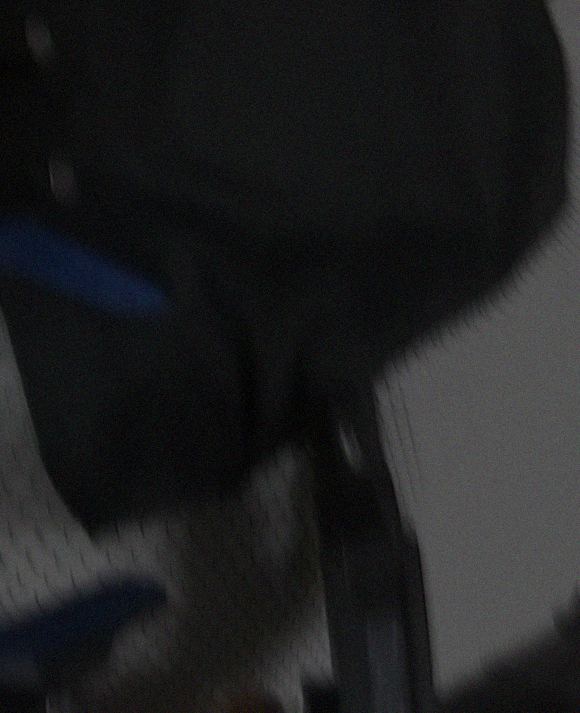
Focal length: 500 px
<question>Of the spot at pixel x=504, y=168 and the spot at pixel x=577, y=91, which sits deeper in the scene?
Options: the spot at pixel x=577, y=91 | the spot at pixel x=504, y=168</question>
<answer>the spot at pixel x=577, y=91</answer>
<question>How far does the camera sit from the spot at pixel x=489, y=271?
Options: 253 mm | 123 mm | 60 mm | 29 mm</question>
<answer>253 mm</answer>
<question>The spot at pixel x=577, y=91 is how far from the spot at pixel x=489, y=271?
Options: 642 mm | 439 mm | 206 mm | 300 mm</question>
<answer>300 mm</answer>
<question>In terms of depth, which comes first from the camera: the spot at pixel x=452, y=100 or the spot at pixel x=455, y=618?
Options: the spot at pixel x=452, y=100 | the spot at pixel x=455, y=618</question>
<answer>the spot at pixel x=452, y=100</answer>
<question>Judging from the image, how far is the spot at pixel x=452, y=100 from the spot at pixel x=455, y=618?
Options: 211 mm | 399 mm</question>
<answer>399 mm</answer>
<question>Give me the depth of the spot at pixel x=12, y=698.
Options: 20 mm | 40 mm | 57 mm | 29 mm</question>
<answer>57 mm</answer>
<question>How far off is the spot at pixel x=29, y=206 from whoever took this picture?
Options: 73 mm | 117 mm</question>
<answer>73 mm</answer>
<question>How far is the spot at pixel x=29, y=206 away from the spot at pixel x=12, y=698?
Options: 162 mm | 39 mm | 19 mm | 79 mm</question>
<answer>79 mm</answer>
